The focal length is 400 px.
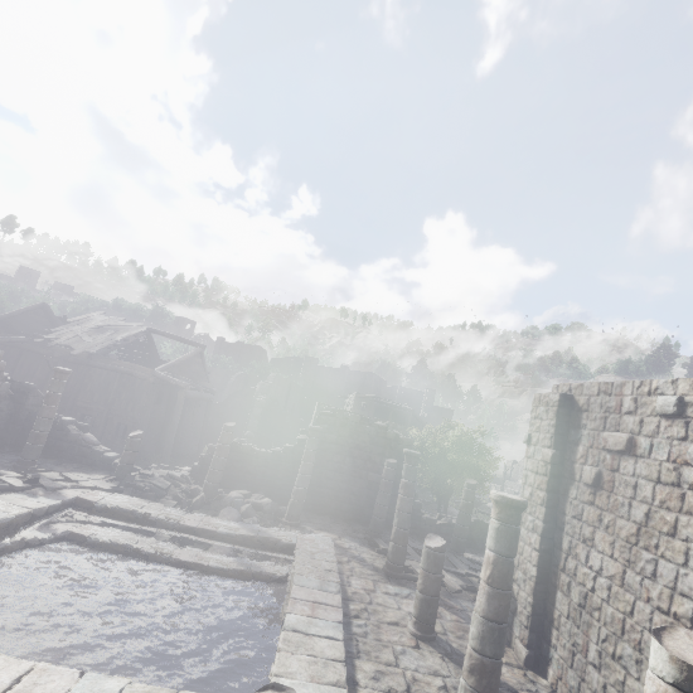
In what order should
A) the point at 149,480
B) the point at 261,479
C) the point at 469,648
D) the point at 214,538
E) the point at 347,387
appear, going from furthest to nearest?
the point at 347,387 > the point at 261,479 > the point at 149,480 > the point at 214,538 > the point at 469,648

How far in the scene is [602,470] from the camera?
862 centimetres

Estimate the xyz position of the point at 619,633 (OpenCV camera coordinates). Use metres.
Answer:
(5.08, 5.34, 7.23)

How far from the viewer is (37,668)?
5.64 m

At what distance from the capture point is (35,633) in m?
7.26

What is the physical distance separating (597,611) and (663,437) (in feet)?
12.2

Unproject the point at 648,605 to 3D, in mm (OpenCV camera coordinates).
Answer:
(5309, 4567, 6810)

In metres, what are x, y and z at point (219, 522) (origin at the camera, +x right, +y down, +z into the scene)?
(-4.25, 6.00, 13.88)

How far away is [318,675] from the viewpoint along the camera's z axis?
6791mm

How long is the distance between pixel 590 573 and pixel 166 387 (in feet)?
88.0

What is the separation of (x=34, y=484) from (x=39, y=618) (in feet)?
22.2

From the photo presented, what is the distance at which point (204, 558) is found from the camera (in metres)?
12.1

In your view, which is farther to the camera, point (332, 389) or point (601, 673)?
point (332, 389)

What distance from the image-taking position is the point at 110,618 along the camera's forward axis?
816cm

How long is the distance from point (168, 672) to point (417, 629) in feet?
18.0

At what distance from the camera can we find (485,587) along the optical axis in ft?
21.7

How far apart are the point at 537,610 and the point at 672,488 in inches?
186

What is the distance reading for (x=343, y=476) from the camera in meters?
19.3

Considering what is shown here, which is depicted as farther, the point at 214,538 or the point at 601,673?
the point at 214,538

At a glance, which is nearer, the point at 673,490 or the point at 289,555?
the point at 673,490

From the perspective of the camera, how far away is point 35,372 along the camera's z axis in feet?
90.2

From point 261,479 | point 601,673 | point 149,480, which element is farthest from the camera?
point 261,479

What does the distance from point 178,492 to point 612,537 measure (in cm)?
1476
